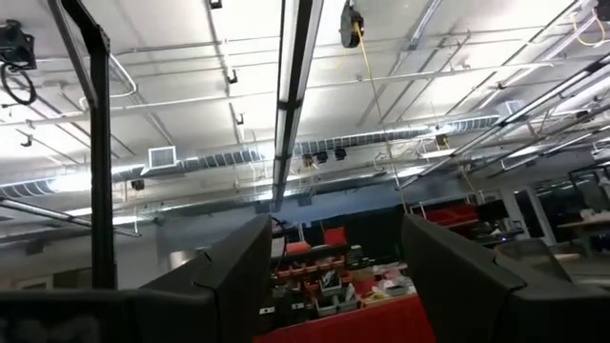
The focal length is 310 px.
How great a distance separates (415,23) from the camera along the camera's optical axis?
2.617 m

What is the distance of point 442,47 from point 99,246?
3254 millimetres

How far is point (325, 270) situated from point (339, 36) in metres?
1.899

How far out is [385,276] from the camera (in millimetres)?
2638

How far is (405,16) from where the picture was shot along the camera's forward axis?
252.2 centimetres

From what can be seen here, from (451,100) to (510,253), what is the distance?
8.332 feet

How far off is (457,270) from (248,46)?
107.27 inches

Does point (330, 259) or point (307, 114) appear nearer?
point (330, 259)

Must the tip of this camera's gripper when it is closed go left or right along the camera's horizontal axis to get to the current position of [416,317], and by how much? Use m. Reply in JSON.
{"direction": "right", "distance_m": 0.186}

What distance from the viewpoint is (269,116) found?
360.2cm

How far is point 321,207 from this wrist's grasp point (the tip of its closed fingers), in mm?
5012

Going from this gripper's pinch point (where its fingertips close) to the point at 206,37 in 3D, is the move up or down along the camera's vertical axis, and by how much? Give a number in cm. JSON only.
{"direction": "up", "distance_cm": 105.1}

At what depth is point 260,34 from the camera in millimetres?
2423

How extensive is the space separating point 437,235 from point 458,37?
3.444 m

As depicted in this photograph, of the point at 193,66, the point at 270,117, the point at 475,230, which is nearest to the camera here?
the point at 193,66

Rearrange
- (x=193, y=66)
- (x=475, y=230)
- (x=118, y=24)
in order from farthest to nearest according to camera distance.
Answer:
(x=475, y=230) > (x=193, y=66) > (x=118, y=24)

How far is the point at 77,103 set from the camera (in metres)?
2.781

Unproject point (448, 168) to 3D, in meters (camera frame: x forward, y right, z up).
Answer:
(5.477, 2.530, 0.081)

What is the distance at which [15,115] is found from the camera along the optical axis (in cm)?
271.7

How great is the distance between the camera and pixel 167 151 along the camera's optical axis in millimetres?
3596

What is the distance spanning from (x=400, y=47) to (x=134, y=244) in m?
4.688

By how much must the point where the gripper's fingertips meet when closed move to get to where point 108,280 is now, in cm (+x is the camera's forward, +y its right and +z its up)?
(57.6, -45.7, -22.4)

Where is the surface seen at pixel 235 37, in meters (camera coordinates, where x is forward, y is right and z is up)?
(2.408, -0.556, 1.061)

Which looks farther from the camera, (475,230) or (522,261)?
(475,230)

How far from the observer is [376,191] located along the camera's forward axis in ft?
17.322

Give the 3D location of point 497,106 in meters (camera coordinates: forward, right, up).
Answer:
(4.455, 2.776, 0.970)

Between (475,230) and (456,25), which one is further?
(475,230)
